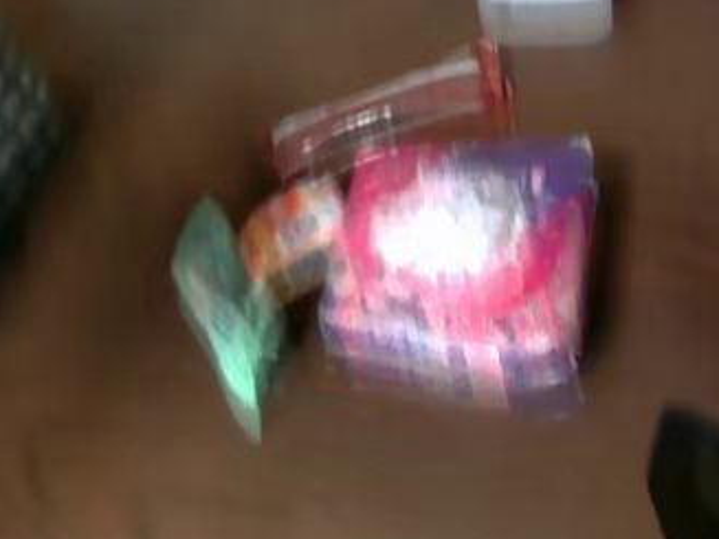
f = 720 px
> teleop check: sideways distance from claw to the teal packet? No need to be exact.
left: 3 cm
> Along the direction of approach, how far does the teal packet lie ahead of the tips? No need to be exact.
~29 cm
